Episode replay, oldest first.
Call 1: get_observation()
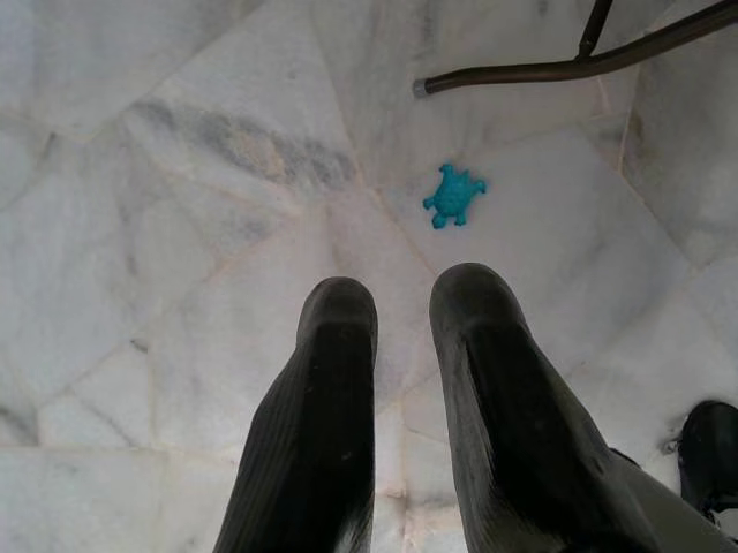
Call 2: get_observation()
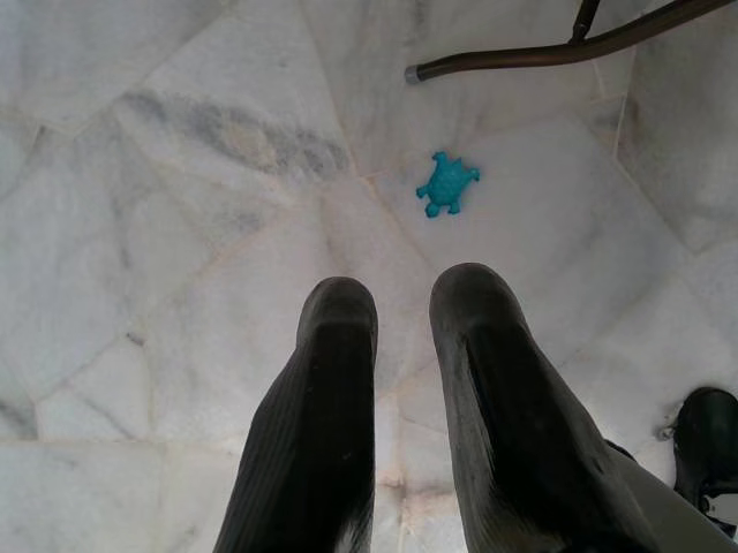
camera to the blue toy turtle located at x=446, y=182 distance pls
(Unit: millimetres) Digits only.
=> 685
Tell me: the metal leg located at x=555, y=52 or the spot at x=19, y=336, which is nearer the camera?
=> metal leg located at x=555, y=52
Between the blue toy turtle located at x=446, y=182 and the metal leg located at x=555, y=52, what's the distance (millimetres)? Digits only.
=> 212
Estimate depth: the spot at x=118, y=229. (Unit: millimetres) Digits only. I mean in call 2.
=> 787
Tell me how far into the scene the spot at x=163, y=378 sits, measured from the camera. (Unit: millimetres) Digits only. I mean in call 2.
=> 763
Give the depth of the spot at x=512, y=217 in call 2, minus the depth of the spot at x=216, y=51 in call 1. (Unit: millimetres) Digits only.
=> -117
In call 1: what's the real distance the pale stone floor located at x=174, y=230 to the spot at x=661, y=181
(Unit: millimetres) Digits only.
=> 719
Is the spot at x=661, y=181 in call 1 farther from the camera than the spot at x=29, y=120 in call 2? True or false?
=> False
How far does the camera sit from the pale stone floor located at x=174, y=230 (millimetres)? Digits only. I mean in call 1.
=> 776
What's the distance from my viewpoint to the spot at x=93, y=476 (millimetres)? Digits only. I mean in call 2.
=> 784
